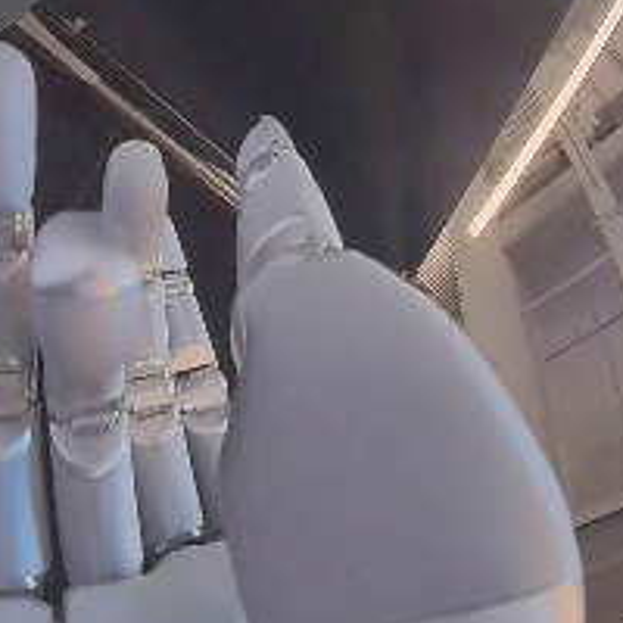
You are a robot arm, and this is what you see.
<question>Which sits further from the lens, the point at <57, 14> or the point at <4, 20>?</question>
<answer>the point at <57, 14></answer>
<question>How far is the point at <543, 294> from where the picture was taken? Round it.</question>
<answer>2.6 meters</answer>
<question>is the camera less than 4 meters away from the point at <574, 450></question>
<answer>yes</answer>
<question>how far the point at <57, 14> from the point at <490, 91>
Round it.</question>
<answer>1.3 meters</answer>
<question>camera to the point at <45, 26> distance pls
Round it.</question>
<answer>0.8 meters</answer>
<question>Find the distance between the point at <615, 123> and the camera. Round it.</question>
<answer>2.5 meters</answer>
<question>camera to the point at <490, 91> distance pls
Round it.</question>
<answer>1.2 meters</answer>
